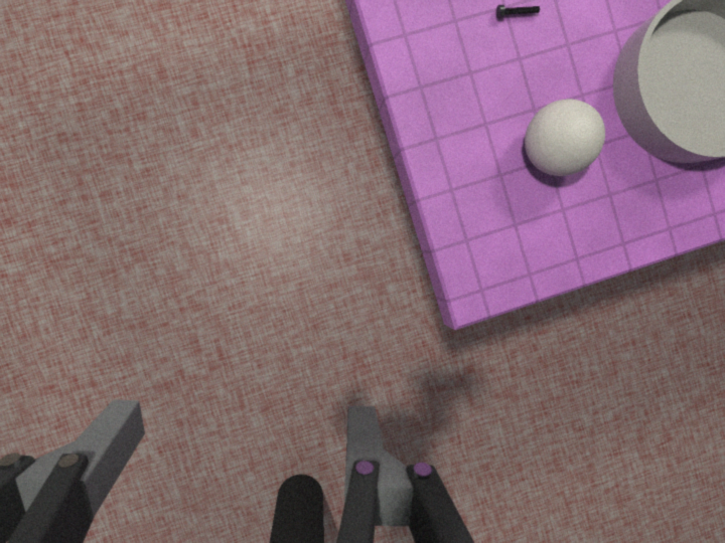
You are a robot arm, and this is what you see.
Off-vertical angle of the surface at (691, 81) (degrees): 90
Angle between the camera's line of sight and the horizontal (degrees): 84
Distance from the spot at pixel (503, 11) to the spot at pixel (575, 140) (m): 0.094
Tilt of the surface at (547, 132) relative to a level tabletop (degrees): 52
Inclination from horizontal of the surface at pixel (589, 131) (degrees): 10
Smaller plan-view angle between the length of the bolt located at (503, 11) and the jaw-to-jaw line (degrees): 7
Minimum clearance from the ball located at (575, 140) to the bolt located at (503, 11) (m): 0.060
